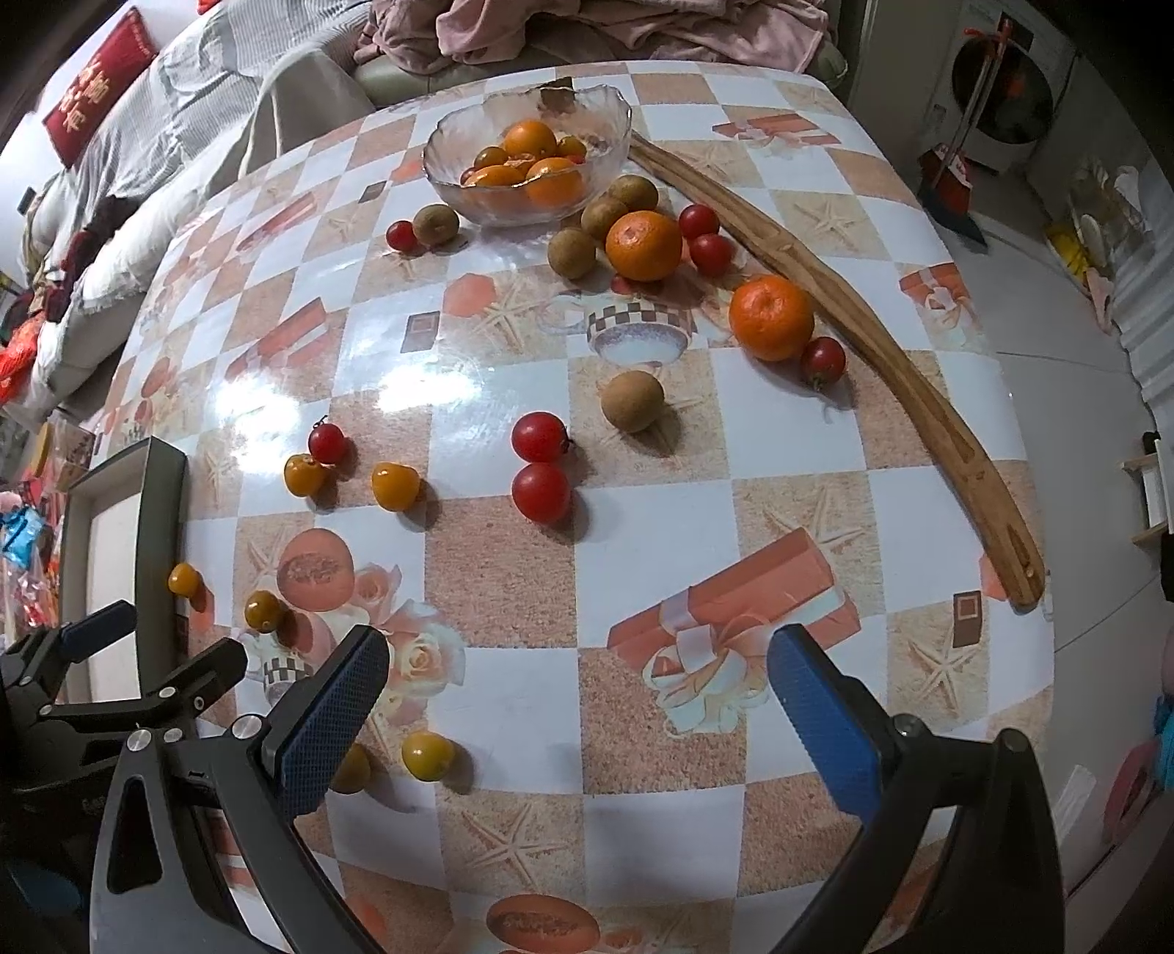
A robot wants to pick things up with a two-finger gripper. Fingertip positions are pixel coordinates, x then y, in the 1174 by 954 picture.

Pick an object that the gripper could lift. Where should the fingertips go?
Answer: [[493, 476], [598, 469]]

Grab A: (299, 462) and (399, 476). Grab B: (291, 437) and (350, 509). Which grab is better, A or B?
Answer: B

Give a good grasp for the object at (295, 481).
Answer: [[303, 443], [343, 486]]

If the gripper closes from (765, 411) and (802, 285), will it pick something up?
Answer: Yes

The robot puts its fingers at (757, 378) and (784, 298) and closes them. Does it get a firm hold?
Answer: Yes

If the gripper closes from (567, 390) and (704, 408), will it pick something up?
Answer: Yes

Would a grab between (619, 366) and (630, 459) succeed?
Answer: Yes

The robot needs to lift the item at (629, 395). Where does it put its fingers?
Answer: [[578, 412], [688, 409]]

